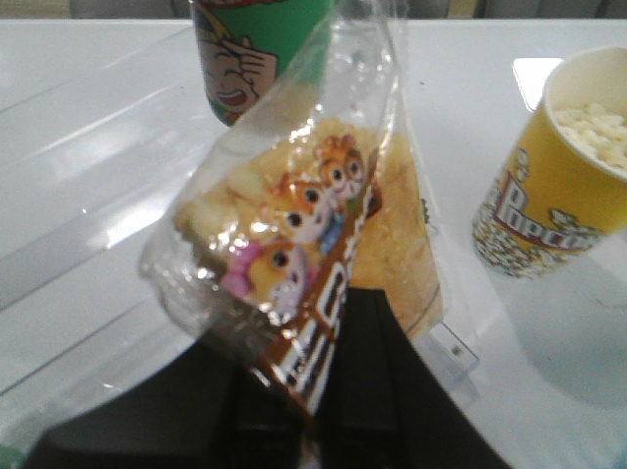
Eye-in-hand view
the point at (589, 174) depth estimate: 12 inches
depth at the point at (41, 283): 16 inches
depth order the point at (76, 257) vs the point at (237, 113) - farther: the point at (76, 257)
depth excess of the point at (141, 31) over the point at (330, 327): 19 inches
